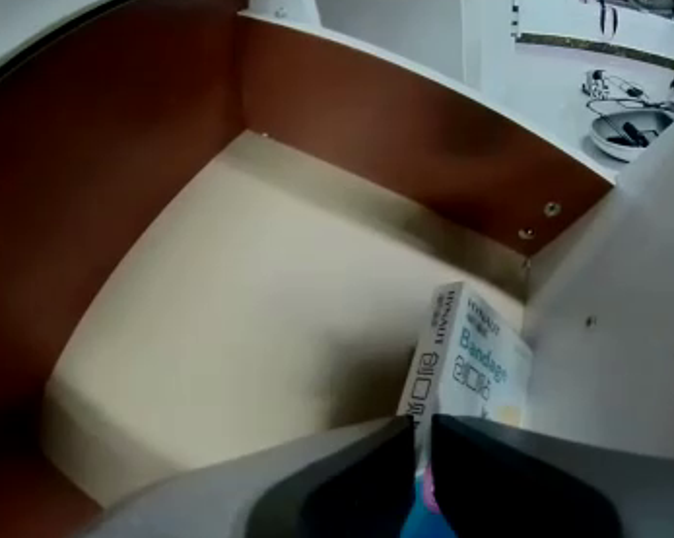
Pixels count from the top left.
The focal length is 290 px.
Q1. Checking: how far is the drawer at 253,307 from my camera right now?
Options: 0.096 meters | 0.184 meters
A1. 0.184 meters

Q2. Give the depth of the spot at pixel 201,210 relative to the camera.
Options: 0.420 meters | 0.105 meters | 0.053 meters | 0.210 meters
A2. 0.210 meters

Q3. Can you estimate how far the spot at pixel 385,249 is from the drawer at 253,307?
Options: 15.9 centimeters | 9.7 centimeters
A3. 9.7 centimeters

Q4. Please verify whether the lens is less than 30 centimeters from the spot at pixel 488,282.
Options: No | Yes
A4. Yes

